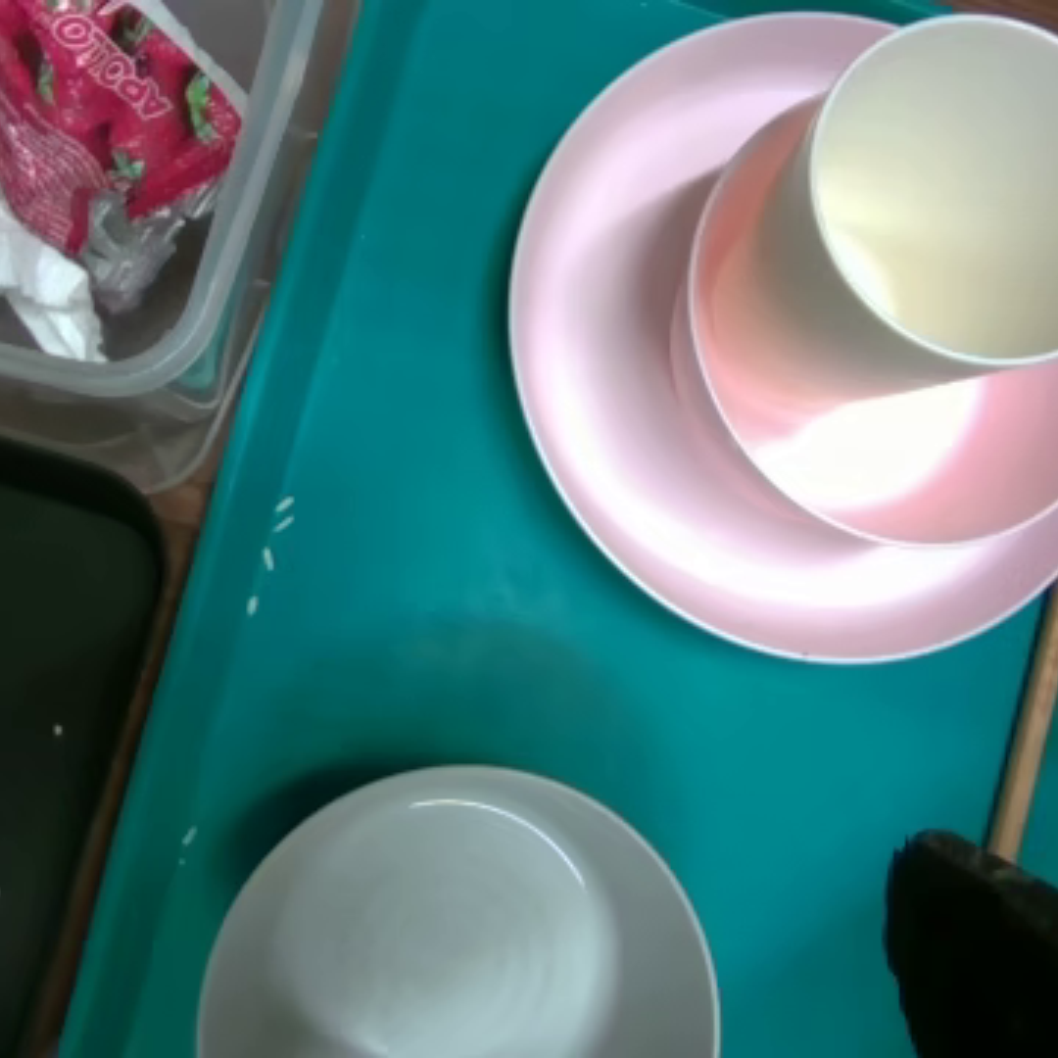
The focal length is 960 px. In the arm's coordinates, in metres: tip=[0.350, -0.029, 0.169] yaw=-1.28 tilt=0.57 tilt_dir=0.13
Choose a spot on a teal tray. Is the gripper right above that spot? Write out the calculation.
Teal tray: at (451, 642)
Spot straight below the gripper: (368, 718)
Offset right in the image ≈ 0.023 m
Offset up in the image ≈ 0.021 m
Image right, in the arm's axes = (cos(yaw), sin(yaw)) = (cos(-1.28), sin(-1.28)) = (0.287, -0.958)
Image up, in the arm's axes = (-sin(yaw), cos(yaw)) = (0.958, 0.287)
Move = offset right × image right + offset up × image up = 0.023 × (0.287, -0.958) + 0.021 × (0.958, 0.287) = (0.027, -0.016) m
Goal = tip + move = (0.350, -0.029) + (0.027, -0.016) = (0.377, -0.045) m
Distance to move = √(0.027² + (-0.016)²) = 0.031 m
Lined up (within 0.02 m)? 0.031 ≥ 0.02, so no
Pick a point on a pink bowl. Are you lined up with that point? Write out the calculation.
Pink bowl: at (927, 468)
Spot straight below the gripper: (368, 718)
Offset right in the image ≈ 0.162 m
Offset up in the image ≈ 0.074 m
Image right, in the arm's axes = (cos(yaw), sin(yaw)) = (cos(-1.28), sin(-1.28)) = (0.287, -0.958)
Image up, in the arm's axes = (-sin(yaw), cos(yaw)) = (0.958, 0.287)
Move = offset right × image right + offset up × image up = 0.162 × (0.287, -0.958) + 0.074 × (0.958, 0.287) = (0.117, -0.134) m
Goal = tip + move = (0.350, -0.029) + (0.117, -0.134) = (0.467, -0.163) m
Distance to move = √(0.117² + (-0.134)²) = 0.178 m
Lined up (within 0.02 m)? 0.178 ≥ 0.02, so no
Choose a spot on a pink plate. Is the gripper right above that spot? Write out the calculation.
Pink plate: at (824, 598)
Spot straight below the gripper: (368, 718)
Offset right in the image ≈ 0.128 m
Offset up in the image ≈ 0.035 m
Image right, in the arm's axes = (cos(yaw), sin(yaw)) = (cos(-1.28), sin(-1.28)) = (0.287, -0.958)
Image up, in the arm's axes = (-sin(yaw), cos(yaw)) = (0.958, 0.287)
Move = offset right × image right + offset up × image up = 0.128 × (0.287, -0.958) + 0.035 × (0.958, 0.287) = (0.070, -0.113) m
Goal = tip + move = (0.350, -0.029) + (0.070, -0.113) = (0.420, -0.142) m
Distance to move = √(0.070² + (-0.113)²) = 0.133 m
Lined up (within 0.02 m)? 0.133 ≥ 0.02, so no
